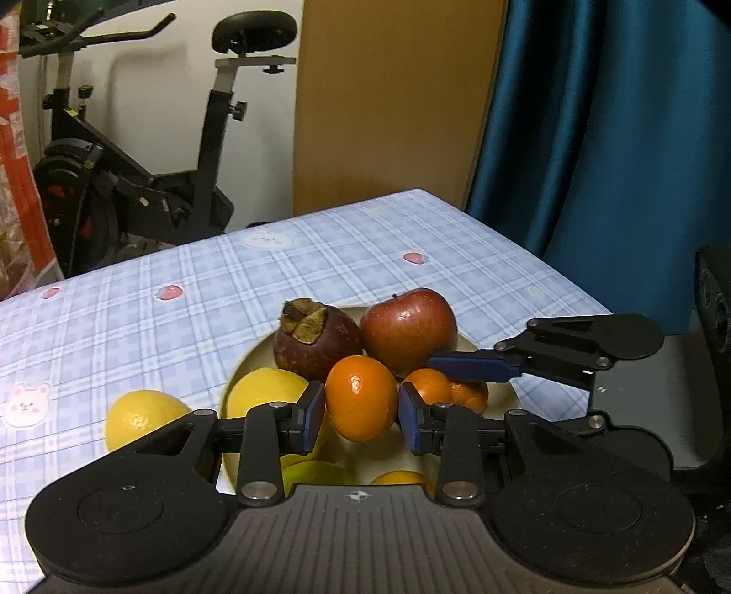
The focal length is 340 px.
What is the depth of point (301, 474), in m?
0.148
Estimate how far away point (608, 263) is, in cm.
38.4
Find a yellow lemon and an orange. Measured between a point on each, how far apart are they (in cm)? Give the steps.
Yellow lemon: pixel (138, 413), depth ≈ 14.9 cm
Orange: pixel (361, 399), depth ≈ 14.2 cm
Gap across the image ≈ 12.1 cm
Depth gap = 14.9 - 14.2 = 0.7 cm
Total distance = √(gap across the image² + depth gap²) = √(12.1² + 0.7²) = 12.1 cm
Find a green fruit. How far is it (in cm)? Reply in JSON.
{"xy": [313, 471], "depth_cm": 15.0}
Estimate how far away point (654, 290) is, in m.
0.330
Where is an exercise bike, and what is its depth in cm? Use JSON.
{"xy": [97, 197], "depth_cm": 78.8}
